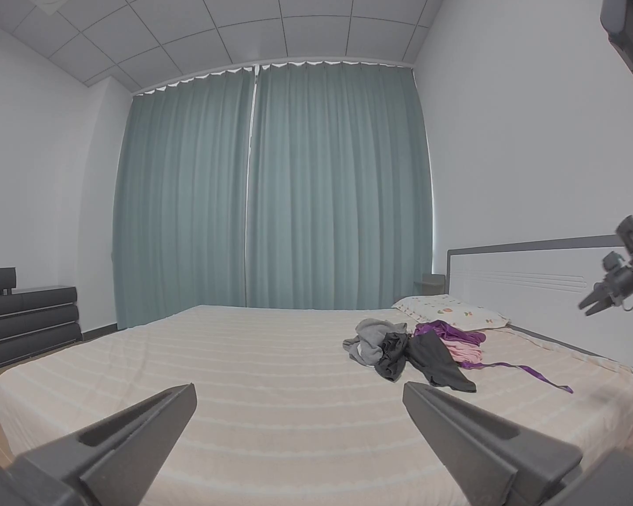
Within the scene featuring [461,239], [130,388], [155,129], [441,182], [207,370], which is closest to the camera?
[130,388]

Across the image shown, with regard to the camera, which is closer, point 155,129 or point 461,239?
point 461,239

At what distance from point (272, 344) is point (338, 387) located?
0.395 m

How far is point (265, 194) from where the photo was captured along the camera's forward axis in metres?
1.999

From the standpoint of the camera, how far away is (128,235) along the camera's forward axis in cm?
197.3

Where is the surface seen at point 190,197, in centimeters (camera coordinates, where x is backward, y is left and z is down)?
(-199.4, 119.7, -55.7)

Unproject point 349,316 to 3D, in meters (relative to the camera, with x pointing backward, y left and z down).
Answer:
(-1.440, -0.215, 0.408)

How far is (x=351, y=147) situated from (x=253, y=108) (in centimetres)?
104.5

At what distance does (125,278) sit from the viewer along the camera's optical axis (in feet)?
6.416

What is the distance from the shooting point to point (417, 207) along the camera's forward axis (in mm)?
2022

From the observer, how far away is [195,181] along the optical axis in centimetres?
200.2

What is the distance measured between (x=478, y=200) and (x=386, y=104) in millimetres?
1386

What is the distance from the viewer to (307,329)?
1.098 meters

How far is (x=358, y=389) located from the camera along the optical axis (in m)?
0.532

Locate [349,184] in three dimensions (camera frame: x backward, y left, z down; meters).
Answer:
(-2.011, -0.296, -0.617)

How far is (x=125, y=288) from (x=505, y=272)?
3239mm

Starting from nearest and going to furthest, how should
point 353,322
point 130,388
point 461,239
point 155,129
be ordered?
point 130,388
point 353,322
point 461,239
point 155,129

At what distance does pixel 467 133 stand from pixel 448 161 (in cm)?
32.1

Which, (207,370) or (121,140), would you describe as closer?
(207,370)

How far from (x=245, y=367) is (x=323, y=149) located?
1.935m

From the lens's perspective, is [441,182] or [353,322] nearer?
[353,322]

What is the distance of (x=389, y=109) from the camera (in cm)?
204.9

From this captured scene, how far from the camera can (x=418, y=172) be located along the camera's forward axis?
2.024m
